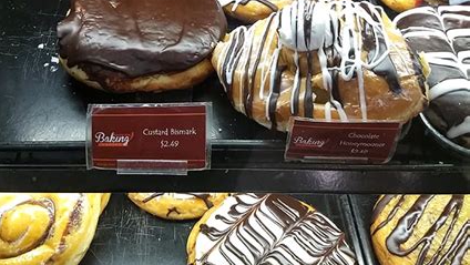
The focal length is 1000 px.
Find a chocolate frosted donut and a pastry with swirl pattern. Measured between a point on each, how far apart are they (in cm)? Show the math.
Chocolate frosted donut: pixel (140, 30), depth ~ 65.1 cm
Pastry with swirl pattern: pixel (319, 65), depth ~ 62.7 cm
Difference in the image plane ~ 11.7 cm
Depth difference = 65.1 - 62.7 = 2.4 cm
Distance = sqrt(difference in the image plane**2 + depth difference**2) = sqrt(11.7**2 + 2.4**2) = 11.9 cm
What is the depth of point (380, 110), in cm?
61.2
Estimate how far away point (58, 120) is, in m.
0.637
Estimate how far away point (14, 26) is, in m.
0.716
